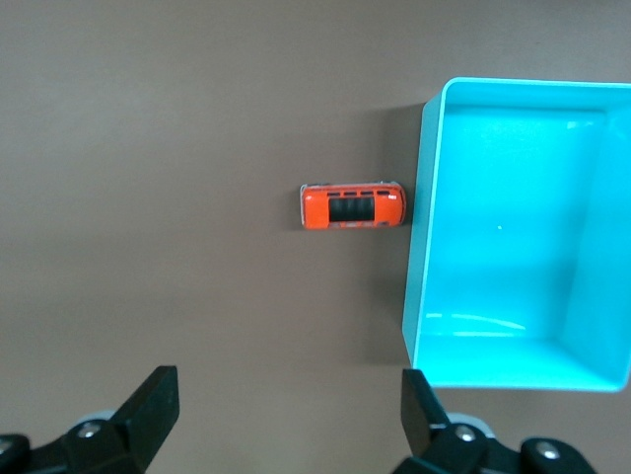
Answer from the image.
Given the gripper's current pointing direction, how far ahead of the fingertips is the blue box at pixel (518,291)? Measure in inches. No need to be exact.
It's 13 inches.
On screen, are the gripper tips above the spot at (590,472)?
Yes.
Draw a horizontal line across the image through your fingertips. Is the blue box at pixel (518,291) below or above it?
In the image, the blue box at pixel (518,291) is above the fingertips.
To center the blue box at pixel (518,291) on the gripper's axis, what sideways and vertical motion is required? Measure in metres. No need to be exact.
You'd move 0.28 metres to the right and 0.05 metres down.
